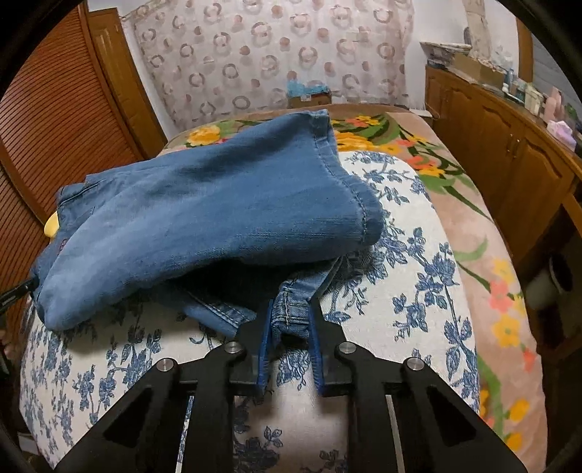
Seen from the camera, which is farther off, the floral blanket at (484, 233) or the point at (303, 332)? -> The floral blanket at (484, 233)
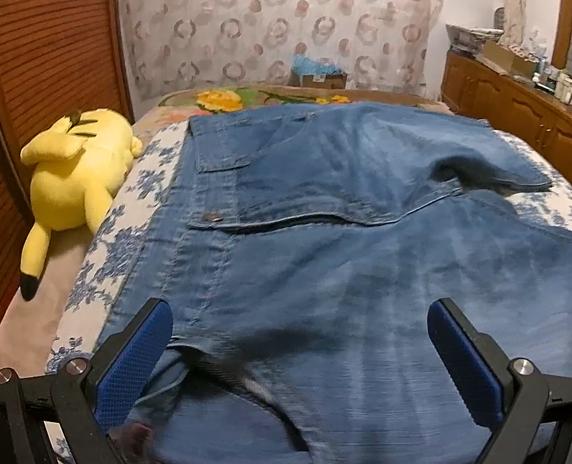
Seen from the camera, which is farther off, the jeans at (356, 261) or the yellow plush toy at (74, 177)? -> The yellow plush toy
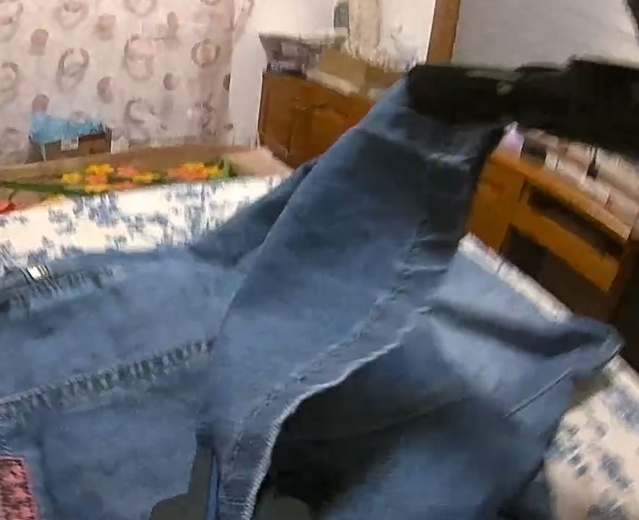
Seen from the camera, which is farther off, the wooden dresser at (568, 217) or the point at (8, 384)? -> The wooden dresser at (568, 217)
